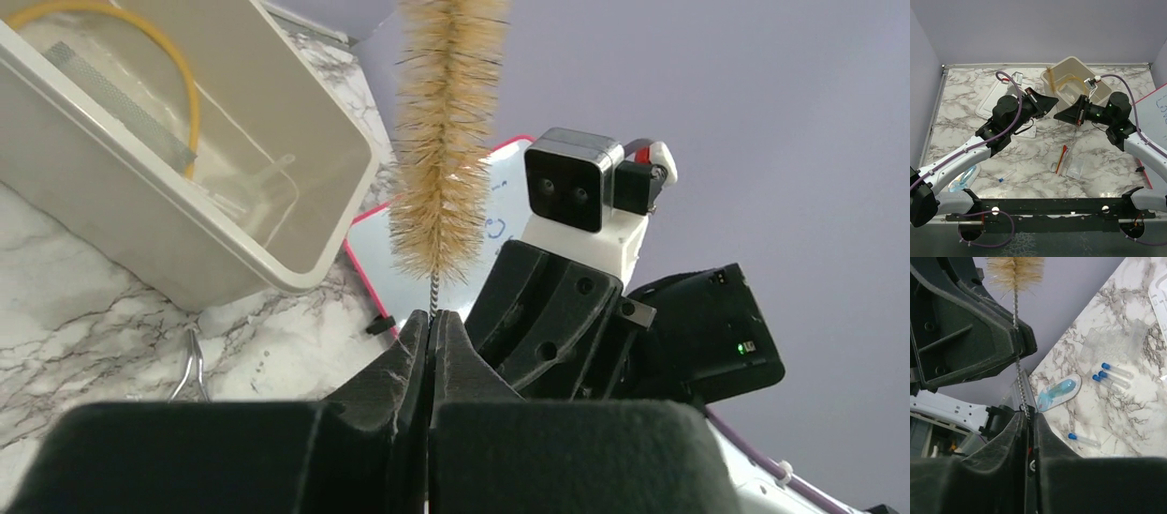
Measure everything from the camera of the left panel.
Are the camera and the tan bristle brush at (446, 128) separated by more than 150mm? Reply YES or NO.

NO

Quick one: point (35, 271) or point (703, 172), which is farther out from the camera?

point (703, 172)

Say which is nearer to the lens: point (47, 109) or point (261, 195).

point (47, 109)

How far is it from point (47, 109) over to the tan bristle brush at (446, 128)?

262mm

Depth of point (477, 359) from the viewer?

100mm

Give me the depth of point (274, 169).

490mm

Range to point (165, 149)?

420mm

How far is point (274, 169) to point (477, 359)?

454mm

